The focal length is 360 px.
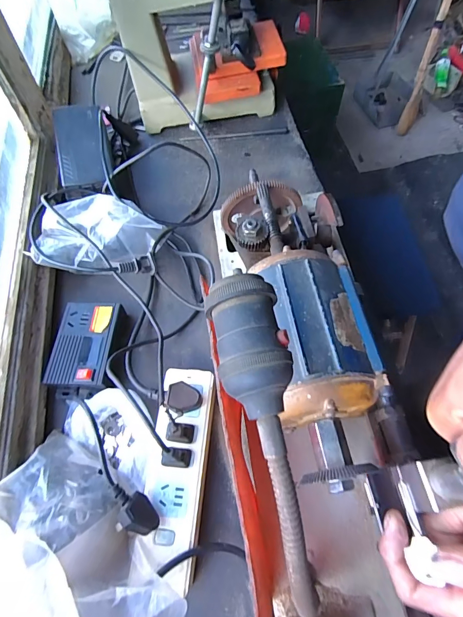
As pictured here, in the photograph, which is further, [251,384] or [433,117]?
[433,117]

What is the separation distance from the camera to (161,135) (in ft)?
1.98

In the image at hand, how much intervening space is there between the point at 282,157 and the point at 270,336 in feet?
1.52

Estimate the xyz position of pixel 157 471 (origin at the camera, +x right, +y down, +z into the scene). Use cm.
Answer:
(-7.0, 15.4, 34.0)

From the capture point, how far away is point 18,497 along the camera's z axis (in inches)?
11.99

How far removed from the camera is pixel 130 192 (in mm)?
544

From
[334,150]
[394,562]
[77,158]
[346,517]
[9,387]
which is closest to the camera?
[394,562]

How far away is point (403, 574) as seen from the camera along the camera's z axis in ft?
0.73

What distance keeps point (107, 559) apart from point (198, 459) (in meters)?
0.11

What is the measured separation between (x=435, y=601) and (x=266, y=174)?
1.676 feet

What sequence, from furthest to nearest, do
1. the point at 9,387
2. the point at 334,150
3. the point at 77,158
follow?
the point at 334,150 → the point at 77,158 → the point at 9,387

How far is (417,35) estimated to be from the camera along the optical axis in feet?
6.00

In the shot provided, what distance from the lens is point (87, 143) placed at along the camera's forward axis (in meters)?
0.50

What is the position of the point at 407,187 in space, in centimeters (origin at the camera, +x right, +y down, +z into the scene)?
(73.1, -50.4, 149.7)

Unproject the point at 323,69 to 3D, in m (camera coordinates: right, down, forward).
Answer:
(0.341, -0.885, 1.328)

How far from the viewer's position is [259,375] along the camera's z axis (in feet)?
0.56

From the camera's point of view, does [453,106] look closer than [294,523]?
No

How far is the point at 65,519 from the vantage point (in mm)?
304

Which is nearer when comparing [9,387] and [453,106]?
[9,387]

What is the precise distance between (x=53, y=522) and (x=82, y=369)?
0.464ft

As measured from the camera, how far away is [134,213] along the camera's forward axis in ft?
1.46

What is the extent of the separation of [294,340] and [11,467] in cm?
28.9

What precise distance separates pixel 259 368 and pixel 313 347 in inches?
3.41
